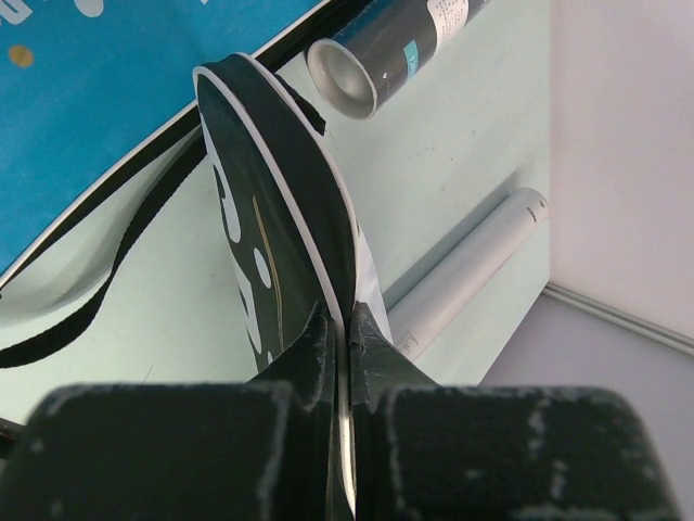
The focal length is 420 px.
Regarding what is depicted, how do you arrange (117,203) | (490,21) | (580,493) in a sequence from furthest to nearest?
(490,21) → (117,203) → (580,493)

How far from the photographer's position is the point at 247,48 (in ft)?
0.870

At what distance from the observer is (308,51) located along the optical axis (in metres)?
0.311

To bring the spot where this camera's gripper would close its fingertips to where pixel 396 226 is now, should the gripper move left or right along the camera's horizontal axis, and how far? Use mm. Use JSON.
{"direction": "right", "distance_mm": 54}

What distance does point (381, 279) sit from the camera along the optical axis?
506 millimetres

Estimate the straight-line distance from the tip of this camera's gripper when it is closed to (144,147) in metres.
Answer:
0.177

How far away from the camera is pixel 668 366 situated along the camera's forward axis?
88.0 cm

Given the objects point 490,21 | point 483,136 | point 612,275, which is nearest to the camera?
point 490,21

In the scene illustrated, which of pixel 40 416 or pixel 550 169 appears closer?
pixel 40 416

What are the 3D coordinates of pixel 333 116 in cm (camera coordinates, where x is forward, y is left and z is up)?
(36.3, 1.5, 12.6)

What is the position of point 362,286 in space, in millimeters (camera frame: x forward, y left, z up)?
(138, -4, -7)

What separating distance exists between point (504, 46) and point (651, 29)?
0.181 metres

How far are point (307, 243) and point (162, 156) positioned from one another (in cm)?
18.3

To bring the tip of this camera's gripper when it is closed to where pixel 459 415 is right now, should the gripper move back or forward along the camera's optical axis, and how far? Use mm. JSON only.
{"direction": "back", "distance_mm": 116}

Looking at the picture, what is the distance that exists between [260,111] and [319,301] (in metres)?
0.068

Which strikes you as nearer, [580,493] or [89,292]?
[580,493]

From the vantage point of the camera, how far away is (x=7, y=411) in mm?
265

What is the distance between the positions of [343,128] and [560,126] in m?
0.489

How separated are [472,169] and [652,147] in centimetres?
28.9

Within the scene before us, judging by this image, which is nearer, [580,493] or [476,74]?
[580,493]

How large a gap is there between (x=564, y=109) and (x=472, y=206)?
0.242 m

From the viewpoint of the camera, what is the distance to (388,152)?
0.431m

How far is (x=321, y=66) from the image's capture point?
1.042 ft

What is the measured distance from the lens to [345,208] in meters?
0.139

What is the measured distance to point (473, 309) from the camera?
74.5 centimetres

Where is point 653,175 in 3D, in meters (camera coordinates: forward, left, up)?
(0.650, -0.469, 0.137)

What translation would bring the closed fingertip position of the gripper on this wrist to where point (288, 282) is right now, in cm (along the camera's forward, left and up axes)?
(0.7, 2.1, 1.1)
